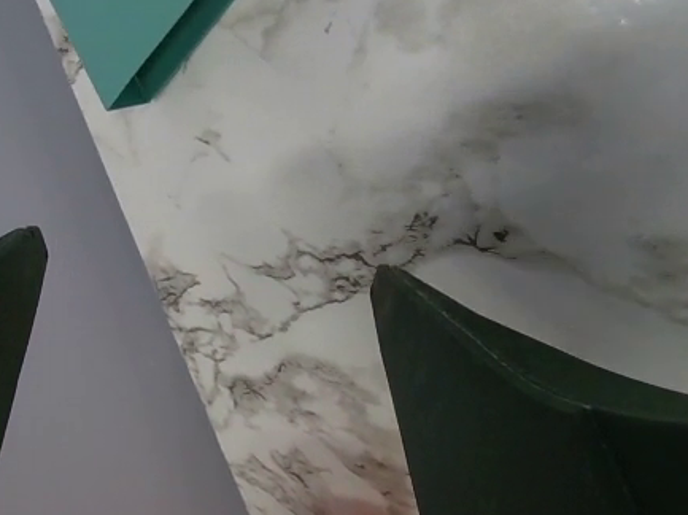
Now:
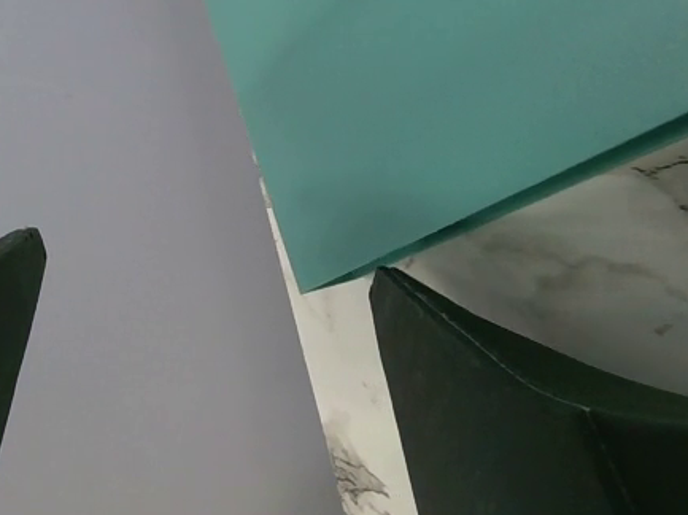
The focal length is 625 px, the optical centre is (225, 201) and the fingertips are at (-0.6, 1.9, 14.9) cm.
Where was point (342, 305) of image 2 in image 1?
[144, 134]
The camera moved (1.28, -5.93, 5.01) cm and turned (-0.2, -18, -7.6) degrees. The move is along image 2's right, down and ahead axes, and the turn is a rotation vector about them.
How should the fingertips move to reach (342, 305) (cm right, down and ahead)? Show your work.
In image 1: (144, 134)
Lens distortion: small
With the camera's turn undone = (144, 134) rotated by (0.2, 18, 7.6) degrees = (352, 134)
Disparity in y = 134 - 305 = -171 px
Pixels from centre = 134 - 201 = -67 px
Depth = (focal length * move down - pixels from centre * move ahead) / disparity = (625 * (-5.93) - (-67) * 5.01) / (-171) = (-3706.25 - (-335.67)) / (-171) = -3370.58 / (-171) = 19.7 cm
Right of the camera = (x - centre x) * depth / focal length = (342 - 225) * 19.7 / 625 = 3.7 cm
Down from the camera = (y - centre y) * depth / focal length = (305 - 201) * 19.7 / 625 = 3.3 cm
Offset = (right, down, depth) - fingertips = (3.7, 3.3, 19.7) - (-0.6, 1.9, 14.9) = (4.3, 1.4, 4.8) cm
Is that point where the fingertips would close? no
